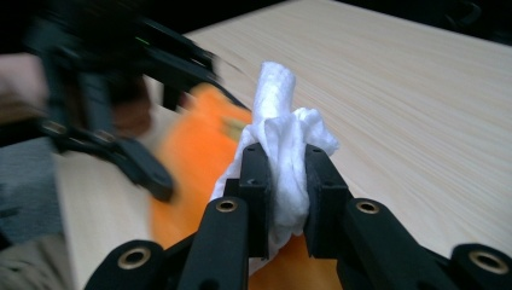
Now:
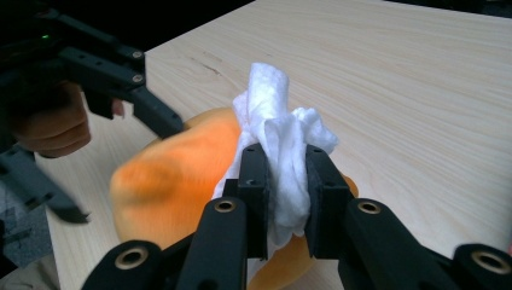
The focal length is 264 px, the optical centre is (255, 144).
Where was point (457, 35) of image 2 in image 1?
[479, 62]
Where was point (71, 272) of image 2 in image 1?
[85, 252]
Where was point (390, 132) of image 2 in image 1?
[412, 148]
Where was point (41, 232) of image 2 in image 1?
[30, 212]
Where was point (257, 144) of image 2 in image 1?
moved
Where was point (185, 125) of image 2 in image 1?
moved
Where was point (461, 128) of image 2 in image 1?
[483, 152]
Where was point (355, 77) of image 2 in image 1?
[378, 91]
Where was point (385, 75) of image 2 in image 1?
[408, 92]
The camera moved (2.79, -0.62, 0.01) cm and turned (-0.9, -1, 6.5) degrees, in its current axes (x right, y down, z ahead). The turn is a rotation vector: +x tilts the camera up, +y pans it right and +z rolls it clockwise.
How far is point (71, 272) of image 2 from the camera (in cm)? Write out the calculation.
Match in image 1: (85, 252)
Lens distortion: small
With the camera's turn undone = (85, 252) rotated by (0.9, 1, -6.5) degrees = (105, 264)
Parallax in x = 105 − 71 = 34 px
Pixels from centre = 105 − 255 = -150 px
Depth = (focal length × move right − pixels from centre × move ahead) / parallax = (264 × 2.79 − (-150) × 0.01) / 34 = (736.56 − (-1.5)) / 34 = 738.06 / 34 = 21.7 cm
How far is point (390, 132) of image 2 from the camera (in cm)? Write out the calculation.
Match in image 1: (412, 148)
Lens distortion: small
With the camera's turn undone = (412, 148) rotated by (0.9, 1, -6.5) degrees = (418, 126)
Parallax in x = 418 − 390 = 28 px
Pixels from centre = 418 − 255 = 163 px
Depth = (focal length × move right − pixels from centre × move ahead) / parallax = (264 × 2.79 − 163 × 0.01) / 28 = (736.56 − 1.63) / 28 = 734.93 / 28 = 26.2 cm
